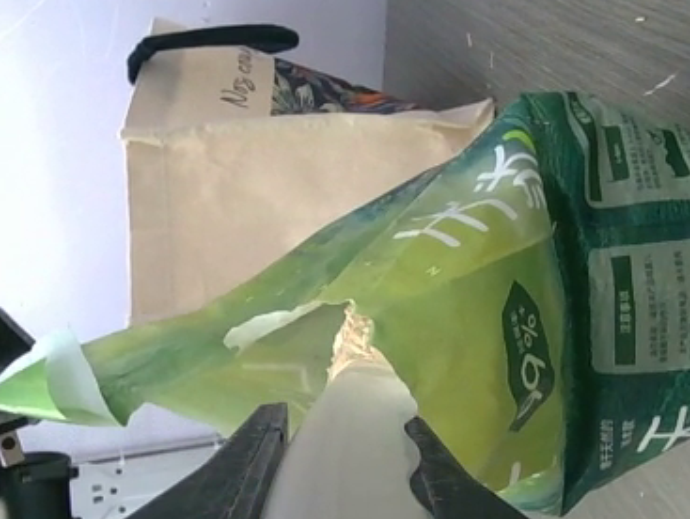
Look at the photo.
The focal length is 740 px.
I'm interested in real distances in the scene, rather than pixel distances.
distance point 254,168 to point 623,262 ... 33.5 cm
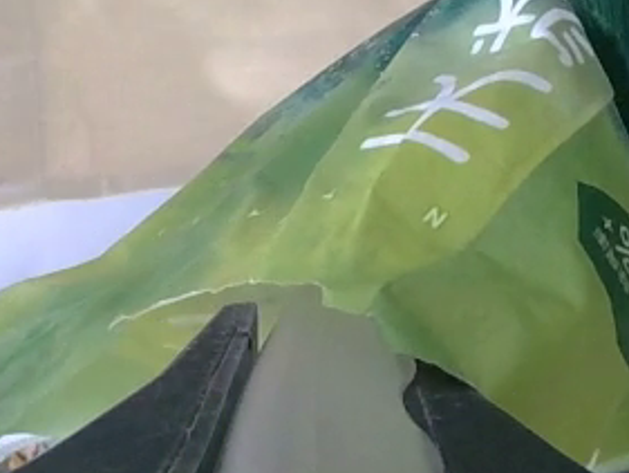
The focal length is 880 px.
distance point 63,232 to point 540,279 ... 81.0 cm
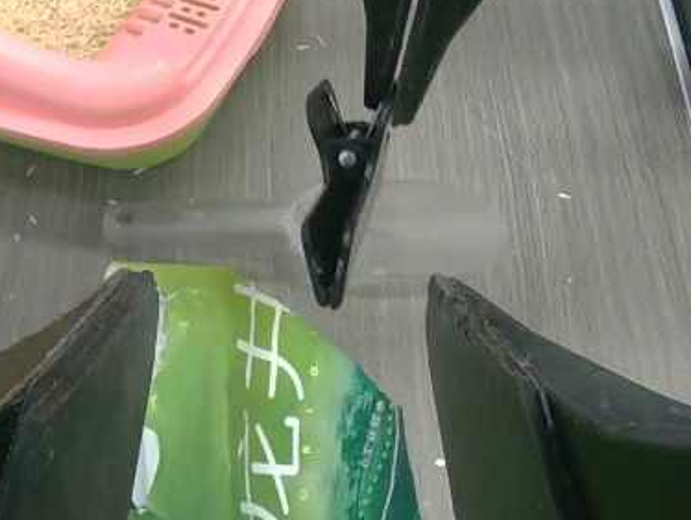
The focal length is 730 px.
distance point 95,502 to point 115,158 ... 32.0 cm
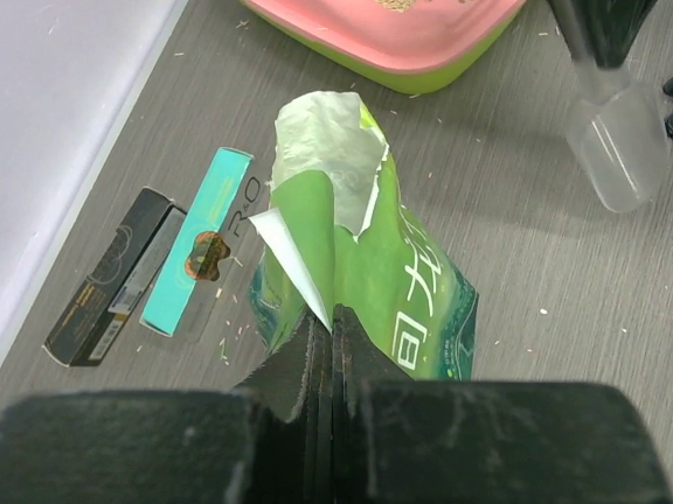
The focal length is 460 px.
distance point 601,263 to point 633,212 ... 5.3 cm
